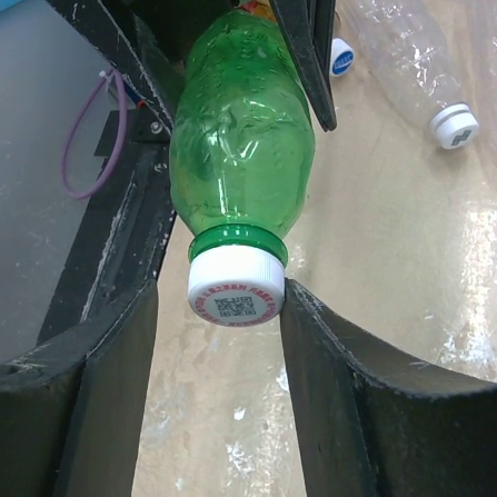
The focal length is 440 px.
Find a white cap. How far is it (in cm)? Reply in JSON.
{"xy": [237, 280], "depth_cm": 12.4}
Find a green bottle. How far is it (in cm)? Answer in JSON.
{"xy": [241, 149], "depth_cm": 14.5}
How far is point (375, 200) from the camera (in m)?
0.375
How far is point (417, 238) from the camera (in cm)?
34.8
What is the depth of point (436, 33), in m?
0.359
